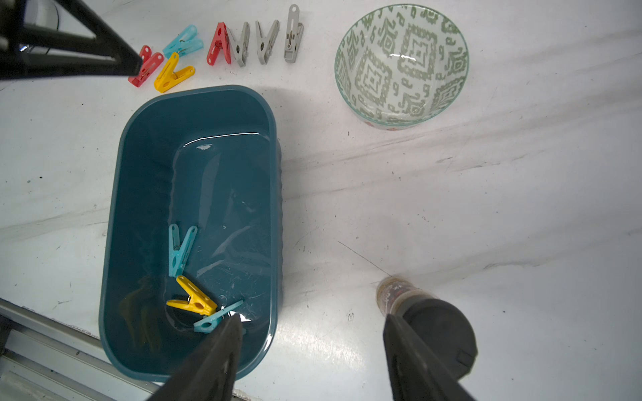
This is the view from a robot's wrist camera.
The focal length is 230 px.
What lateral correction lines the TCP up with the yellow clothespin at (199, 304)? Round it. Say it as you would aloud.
Thirteen centimetres to the left
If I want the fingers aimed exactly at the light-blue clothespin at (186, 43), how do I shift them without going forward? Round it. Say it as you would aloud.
Eighteen centimetres to the left; thirteen centimetres up
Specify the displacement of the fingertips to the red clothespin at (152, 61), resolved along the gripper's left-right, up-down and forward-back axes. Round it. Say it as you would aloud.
Twenty-three centimetres to the left; eleven centimetres up; thirty-one centimetres forward
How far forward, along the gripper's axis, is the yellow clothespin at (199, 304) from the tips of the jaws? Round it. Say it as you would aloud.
Eleven centimetres
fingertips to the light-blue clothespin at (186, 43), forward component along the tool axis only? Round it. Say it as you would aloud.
Thirty-one centimetres
